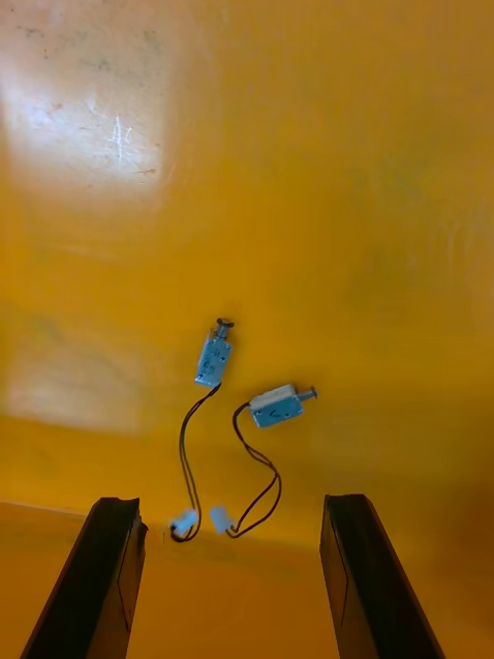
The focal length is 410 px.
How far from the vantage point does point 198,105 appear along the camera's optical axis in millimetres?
138

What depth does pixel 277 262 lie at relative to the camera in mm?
159

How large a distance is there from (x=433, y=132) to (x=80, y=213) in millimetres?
132

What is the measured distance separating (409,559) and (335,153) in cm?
20.5

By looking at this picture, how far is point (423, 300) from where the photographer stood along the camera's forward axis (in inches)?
6.50

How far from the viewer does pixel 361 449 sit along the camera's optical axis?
0.628ft

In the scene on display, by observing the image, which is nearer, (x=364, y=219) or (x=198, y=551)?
(x=364, y=219)

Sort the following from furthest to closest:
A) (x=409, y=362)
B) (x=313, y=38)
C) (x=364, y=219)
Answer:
(x=409, y=362) > (x=364, y=219) > (x=313, y=38)

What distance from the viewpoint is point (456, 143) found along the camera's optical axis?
0.144 metres

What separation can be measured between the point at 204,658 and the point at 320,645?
0.050 metres

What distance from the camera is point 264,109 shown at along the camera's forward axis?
0.457ft

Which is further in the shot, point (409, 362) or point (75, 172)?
point (409, 362)

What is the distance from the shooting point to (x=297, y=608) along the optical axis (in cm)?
18.6

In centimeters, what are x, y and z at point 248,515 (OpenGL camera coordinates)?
(0.1, -9.3, -20.5)

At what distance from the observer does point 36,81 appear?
0.135 m

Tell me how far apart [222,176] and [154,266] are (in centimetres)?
4.3

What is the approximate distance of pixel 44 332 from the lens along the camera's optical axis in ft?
0.552

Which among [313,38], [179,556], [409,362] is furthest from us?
[179,556]

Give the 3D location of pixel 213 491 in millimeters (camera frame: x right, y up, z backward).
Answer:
(-16, -79, -199)

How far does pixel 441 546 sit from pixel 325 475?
79 mm

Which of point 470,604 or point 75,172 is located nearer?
point 75,172

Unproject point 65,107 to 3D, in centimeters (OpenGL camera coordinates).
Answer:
(-6.4, 7.8, -13.8)
